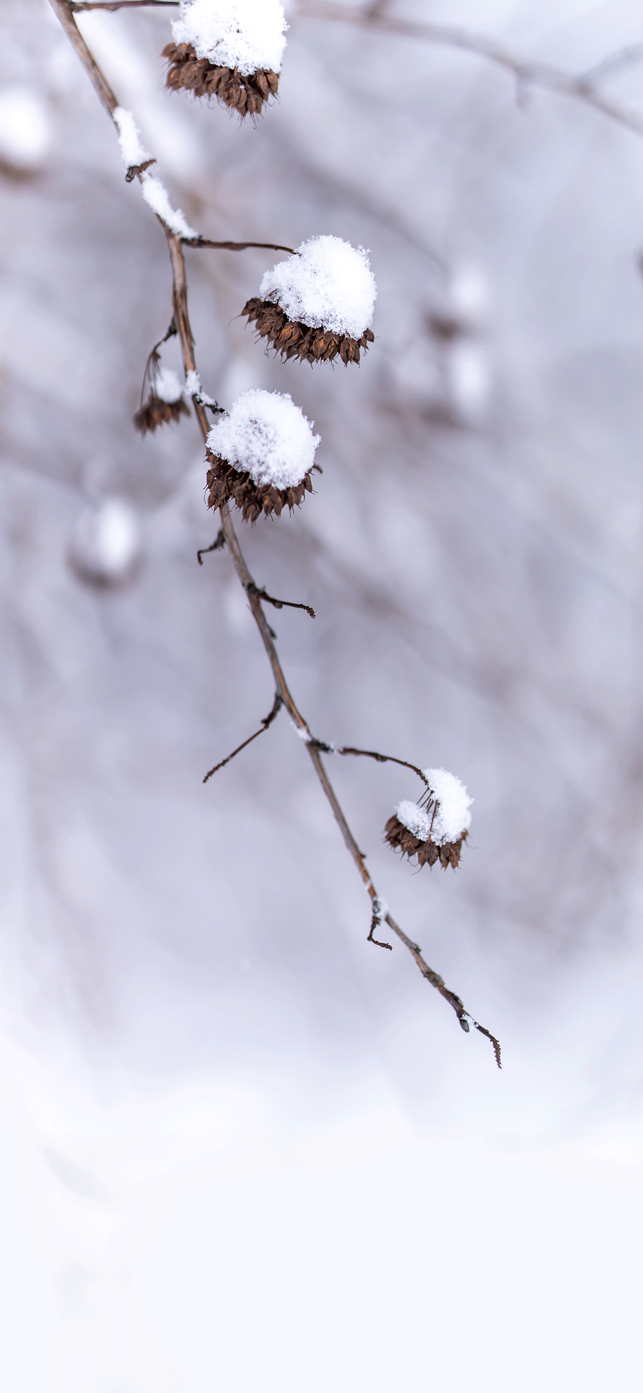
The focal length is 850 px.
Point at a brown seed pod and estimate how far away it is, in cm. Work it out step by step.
Pixel: (302, 334)
Edge pixels: (241, 312), (358, 355)
Span in the image = √((358 - 241)² + (355 - 312)²) = 125 px
True span ≈ 2.8 cm
Distance = focal length · true span / span in the image = 850 · 2.8 / 125 = 19.0 cm
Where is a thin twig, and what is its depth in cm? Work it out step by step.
Pixel: (235, 245)
Edge pixels: (181, 240), (298, 254)
Span in the image = √((298 - 181)² + (254 - 240)²) = 118 px
True span ≈ 2.8 cm
Distance = focal length · true span / span in the image = 850 · 2.8 / 118 = 20.2 cm
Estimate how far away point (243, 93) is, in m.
0.189
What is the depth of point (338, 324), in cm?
18.9
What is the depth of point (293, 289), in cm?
19.0
